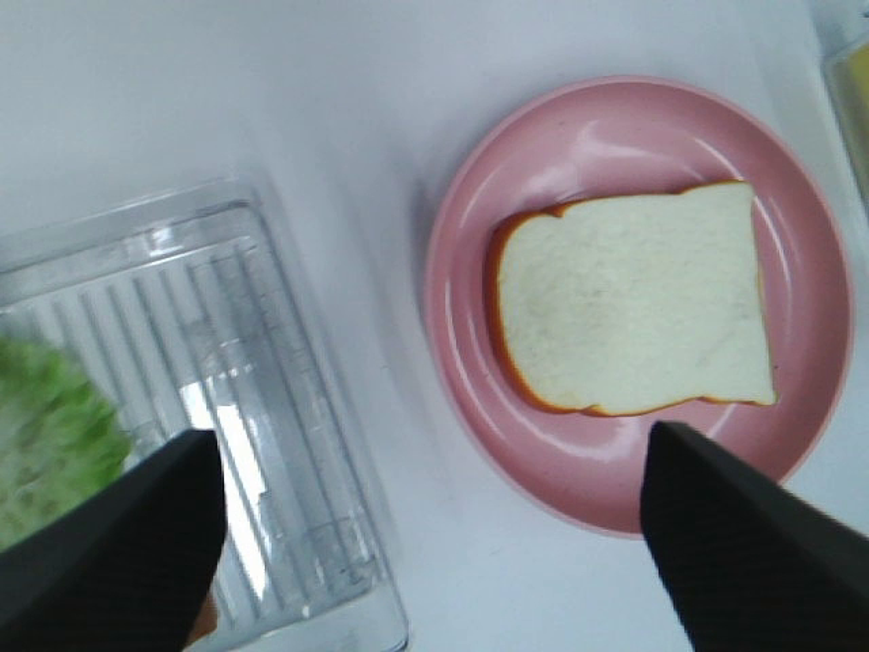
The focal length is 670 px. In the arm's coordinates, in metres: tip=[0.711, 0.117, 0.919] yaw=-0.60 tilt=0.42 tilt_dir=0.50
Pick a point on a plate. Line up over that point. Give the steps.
Plate: at (614, 135)
Going straight down, the gripper lands at: (340, 367)
Gap right in the picture: about 0.131 m
Gap up in the picture: about 0.114 m
Picture right, in the arm's axes = (cos(yaw), sin(yaw)) = (cos(-0.60), sin(-0.60)) = (0.825, -0.565)
Picture up, in the arm's axes = (-sin(yaw), cos(yaw)) = (0.565, 0.825)
Move = gap right * picture right + gap up * picture up = 0.131 * (0.825, -0.565) + 0.114 * (0.565, 0.825) = (0.172, 0.020) m
Target = tip + move = (0.711, 0.117) + (0.172, 0.020) = (0.883, 0.137) m
Length of the move = sqrt(0.172^2 + 0.020^2) = 0.173 m
Lined up to begin with (within 0.02 m)? 0.173 >= 0.02, so no
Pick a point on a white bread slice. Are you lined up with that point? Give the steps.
White bread slice: at (626, 309)
Going straight down, the gripper lands at: (340, 367)
Gap right in the picture: about 0.127 m
Gap up in the picture: about 0.029 m
Picture right, in the arm's axes = (cos(yaw), sin(yaw)) = (cos(-0.60), sin(-0.60)) = (0.825, -0.565)
Picture up, in the arm's axes = (-sin(yaw), cos(yaw)) = (0.565, 0.825)
Move = gap right * picture right + gap up * picture up = 0.127 * (0.825, -0.565) + 0.029 * (0.565, 0.825) = (0.121, -0.048) m
Target = tip + move = (0.711, 0.117) + (0.121, -0.048) = (0.832, 0.069) m
Length of the move = sqrt(0.121^2 + (-0.048)^2) = 0.130 m
Lined up (within 0.02 m)? 0.130 >= 0.02, so no
